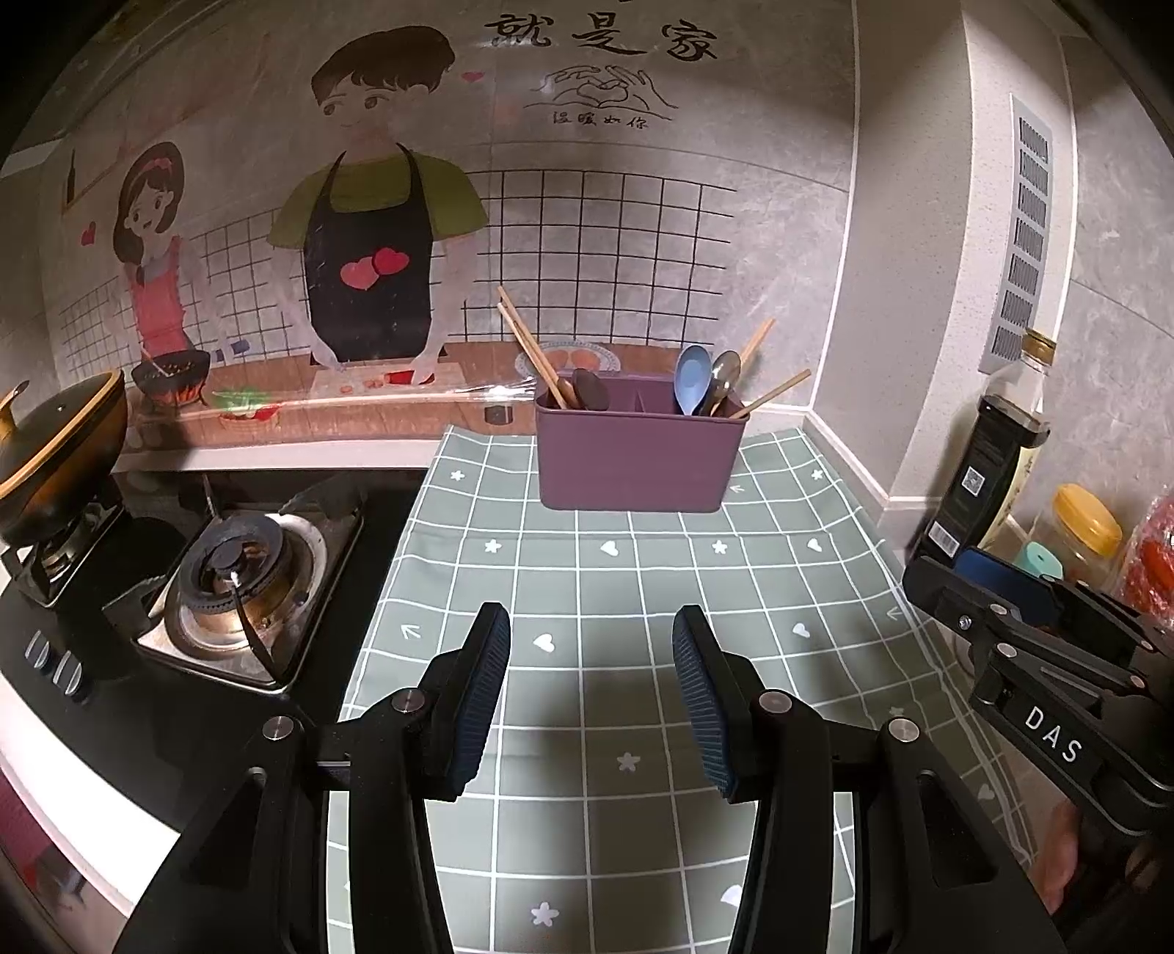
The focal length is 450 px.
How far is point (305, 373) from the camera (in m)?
0.48
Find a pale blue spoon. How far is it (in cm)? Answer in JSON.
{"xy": [695, 365], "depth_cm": 39.1}
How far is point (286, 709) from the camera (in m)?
0.23
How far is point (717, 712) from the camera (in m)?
0.08
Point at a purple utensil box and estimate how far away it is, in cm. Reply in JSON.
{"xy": [633, 455], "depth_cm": 39.4}
